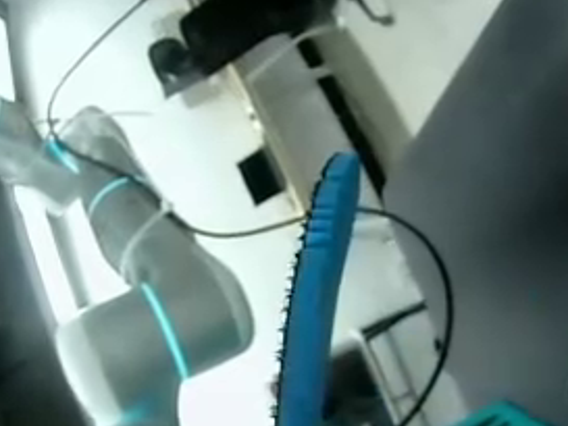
Relative to the camera, the spot at pixel (234,25) sits at a depth of 1.7 m.
Relative to the camera, the spot at pixel (36,406) sits at a depth of 2.7 m.
Relative to the camera, the spot at pixel (267,327) sits at a depth of 3.0 m.
Relative to the camera, the spot at pixel (284,188) sits at a depth of 2.8 m.
Relative to the camera, the spot at pixel (360,252) sits at a depth of 3.1 m.
